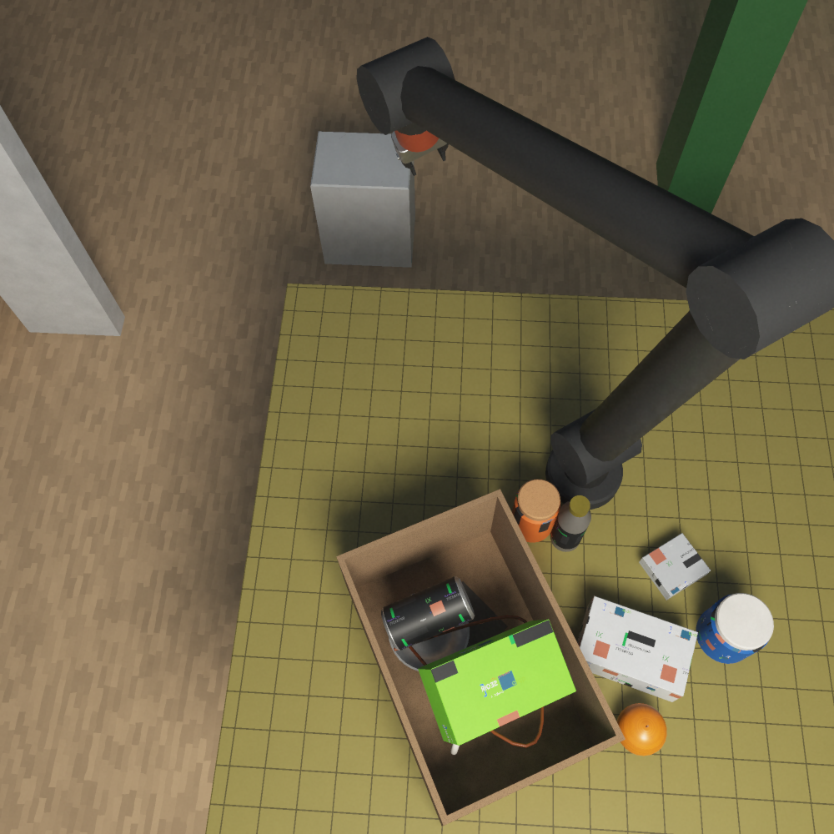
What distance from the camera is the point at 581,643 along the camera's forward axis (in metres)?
1.293

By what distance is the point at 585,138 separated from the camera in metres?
2.795

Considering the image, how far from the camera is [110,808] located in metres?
1.962

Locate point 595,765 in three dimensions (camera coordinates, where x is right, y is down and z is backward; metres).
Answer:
(0.263, 0.513, -1.282)

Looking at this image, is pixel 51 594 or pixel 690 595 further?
pixel 51 594

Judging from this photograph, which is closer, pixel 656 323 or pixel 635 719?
pixel 635 719

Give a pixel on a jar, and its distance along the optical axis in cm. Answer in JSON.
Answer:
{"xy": [536, 509], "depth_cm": 133.0}

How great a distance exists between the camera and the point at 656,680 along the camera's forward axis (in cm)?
126.8

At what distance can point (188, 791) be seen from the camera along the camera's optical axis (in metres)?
1.975

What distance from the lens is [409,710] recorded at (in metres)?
1.316

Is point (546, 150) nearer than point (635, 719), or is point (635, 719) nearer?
point (546, 150)

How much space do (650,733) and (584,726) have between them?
0.343ft

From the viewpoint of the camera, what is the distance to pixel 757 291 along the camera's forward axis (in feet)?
2.486

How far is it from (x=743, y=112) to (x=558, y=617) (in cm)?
165.3

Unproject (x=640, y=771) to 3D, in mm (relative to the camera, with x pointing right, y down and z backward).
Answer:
(327, 520, -1278)

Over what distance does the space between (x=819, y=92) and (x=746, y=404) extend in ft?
6.079

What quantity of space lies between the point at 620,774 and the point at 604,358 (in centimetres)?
70.0

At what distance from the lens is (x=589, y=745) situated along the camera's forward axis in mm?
1291
